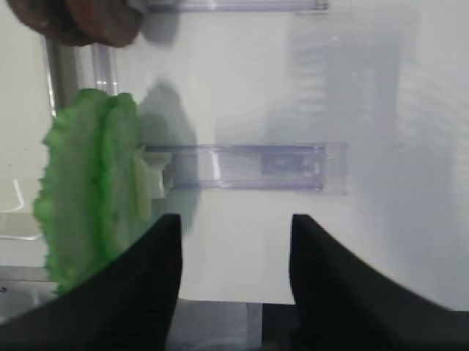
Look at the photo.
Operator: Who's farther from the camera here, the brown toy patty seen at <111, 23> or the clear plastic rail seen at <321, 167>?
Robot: I'd go with the clear plastic rail.
